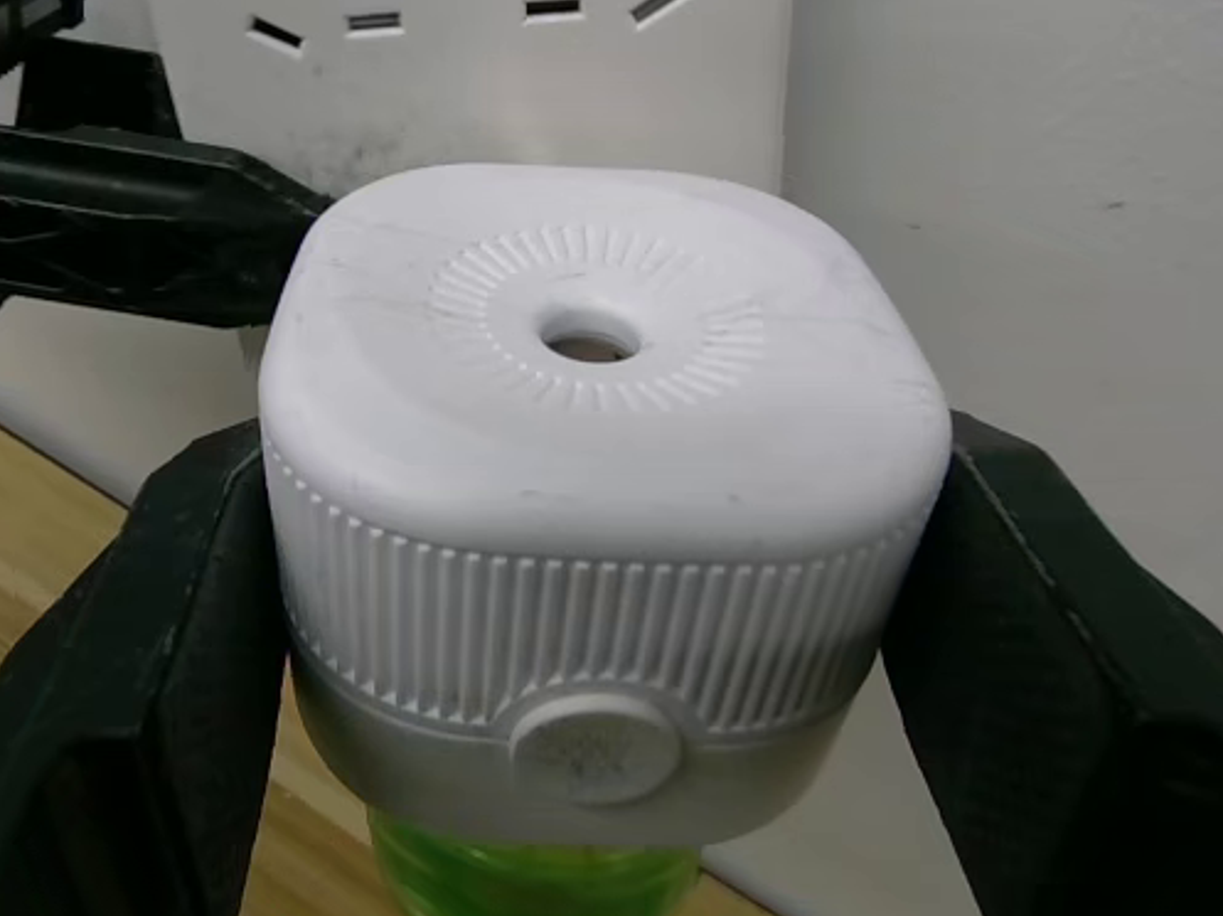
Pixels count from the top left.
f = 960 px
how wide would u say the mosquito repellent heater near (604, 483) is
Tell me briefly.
In reality, the mosquito repellent heater near (604, 483) is 2.0 in wide.

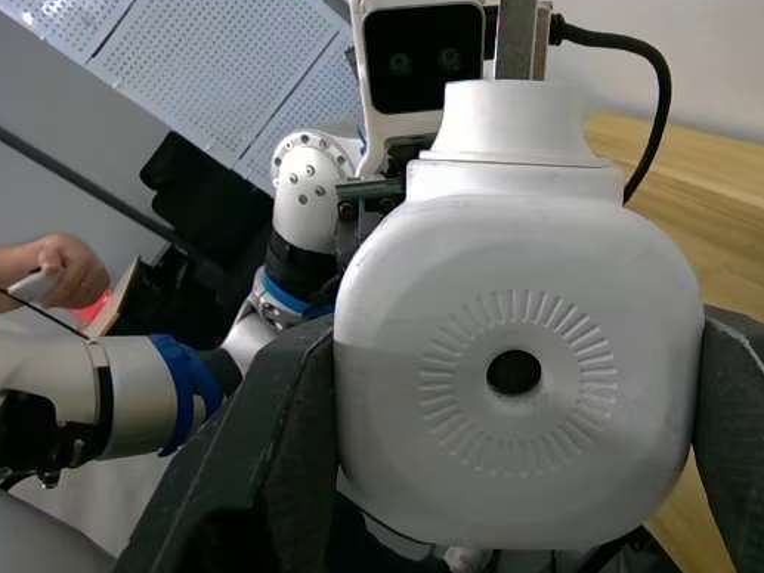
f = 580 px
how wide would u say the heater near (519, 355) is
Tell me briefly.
In reality, the heater near (519, 355) is 2.2 in wide.

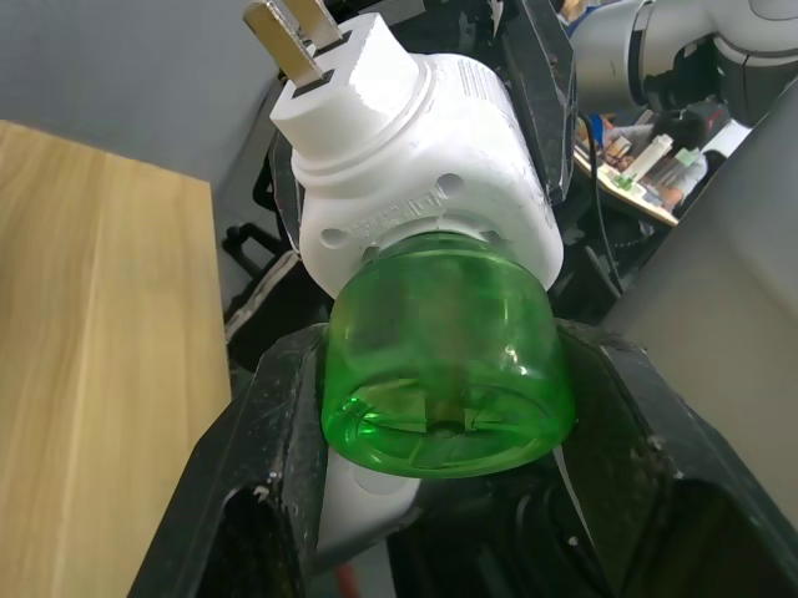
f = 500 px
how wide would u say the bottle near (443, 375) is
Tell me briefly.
In reality, the bottle near (443, 375) is 1.5 in wide.

